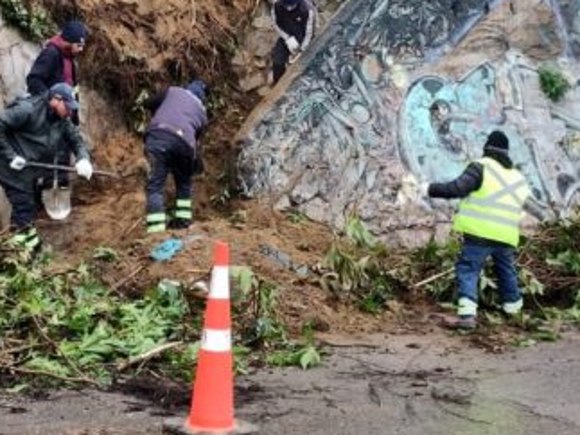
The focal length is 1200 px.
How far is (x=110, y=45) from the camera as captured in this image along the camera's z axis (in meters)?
11.2

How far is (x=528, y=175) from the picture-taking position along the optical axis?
12473 millimetres

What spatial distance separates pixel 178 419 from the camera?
5931 millimetres

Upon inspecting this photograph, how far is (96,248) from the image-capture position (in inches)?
363

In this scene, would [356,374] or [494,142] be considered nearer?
[356,374]

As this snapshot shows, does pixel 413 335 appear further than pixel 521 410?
Yes

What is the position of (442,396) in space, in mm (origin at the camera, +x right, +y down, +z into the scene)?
(870, 1019, 6942)

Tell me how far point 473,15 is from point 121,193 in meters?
4.21

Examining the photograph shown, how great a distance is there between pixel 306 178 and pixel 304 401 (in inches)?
179

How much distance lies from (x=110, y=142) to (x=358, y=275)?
310 centimetres

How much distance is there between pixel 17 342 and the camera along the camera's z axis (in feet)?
22.5

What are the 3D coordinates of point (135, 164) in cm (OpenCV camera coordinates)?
(-142, -49, 1099)

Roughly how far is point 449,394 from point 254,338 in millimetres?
1415

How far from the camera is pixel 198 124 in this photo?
10.1 meters

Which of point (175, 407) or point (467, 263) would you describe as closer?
point (175, 407)

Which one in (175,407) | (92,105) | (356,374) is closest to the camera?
(175,407)

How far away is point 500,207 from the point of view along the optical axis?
8.96 metres

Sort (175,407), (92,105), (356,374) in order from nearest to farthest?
1. (175,407)
2. (356,374)
3. (92,105)

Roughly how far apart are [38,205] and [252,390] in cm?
373

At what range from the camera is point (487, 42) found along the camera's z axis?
1246 centimetres

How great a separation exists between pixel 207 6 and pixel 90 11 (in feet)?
4.84

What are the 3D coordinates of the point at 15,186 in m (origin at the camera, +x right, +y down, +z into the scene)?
(-2.14, -0.24, 9.27)

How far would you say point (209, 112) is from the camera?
1185 cm
